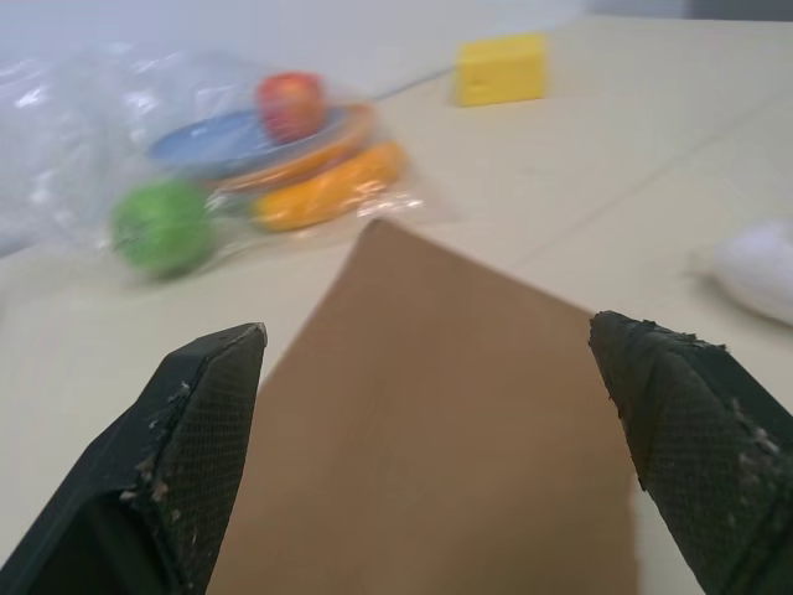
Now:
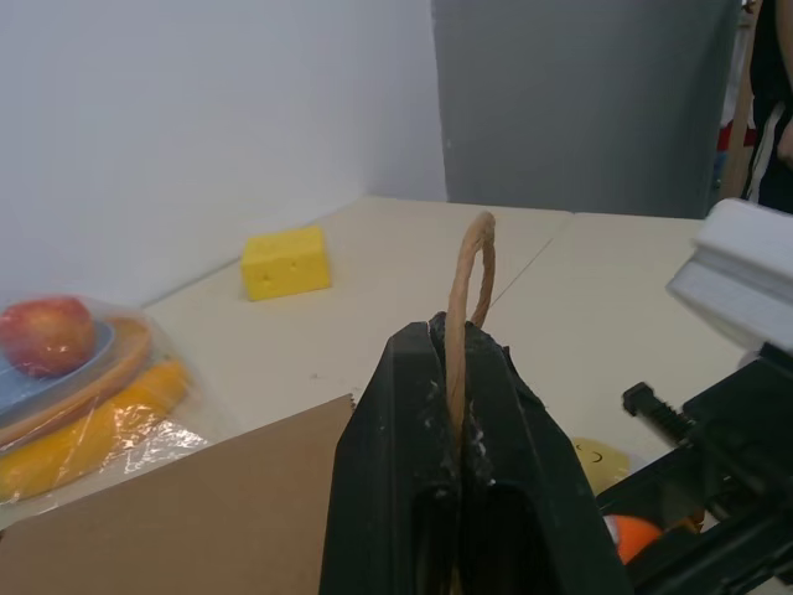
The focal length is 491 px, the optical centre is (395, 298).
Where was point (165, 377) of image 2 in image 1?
[388, 152]
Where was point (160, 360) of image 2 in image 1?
[383, 137]
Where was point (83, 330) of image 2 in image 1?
[320, 103]
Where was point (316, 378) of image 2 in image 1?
[526, 173]
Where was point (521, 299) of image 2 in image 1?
[777, 119]
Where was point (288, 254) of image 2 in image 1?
[506, 56]
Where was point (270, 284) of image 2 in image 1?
[483, 89]
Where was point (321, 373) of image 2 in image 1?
[532, 170]
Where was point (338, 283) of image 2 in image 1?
[552, 96]
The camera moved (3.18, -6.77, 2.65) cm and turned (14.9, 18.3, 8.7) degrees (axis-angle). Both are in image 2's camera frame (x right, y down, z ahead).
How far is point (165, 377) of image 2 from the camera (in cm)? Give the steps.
Same point in image 1: (388, 152)
Lens distortion: small
With the camera's turn undone = (388, 152) rotated by (-14.9, -18.3, -8.7) degrees = (215, 295)
Disparity in y = 295 - 377 = -82 px
Pixels from centre = 295 - 298 = -3 px
Depth = (focal length * move down - pixels from centre * move ahead) / disparity = (491 * (-6.77) - (-3) * 2.65) / (-82) = (-3324.07 - (-7.95)) / (-82) = -3316.12 / (-82) = 40.4 cm
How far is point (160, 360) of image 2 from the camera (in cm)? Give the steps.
Same point in image 1: (383, 137)
Lens distortion: small
With the camera's turn undone = (383, 137) rotated by (-14.9, -18.3, -8.7) degrees = (208, 281)
Disparity in y = 281 - 360 = -79 px
Pixels from centre = 281 - 298 = -17 px
Depth = (focal length * move down - pixels from centre * move ahead) / disparity = (491 * (-6.77) - (-17) * 2.65) / (-79) = (-3324.07 - (-45.05)) / (-79) = -3279.02 / (-79) = 41.5 cm
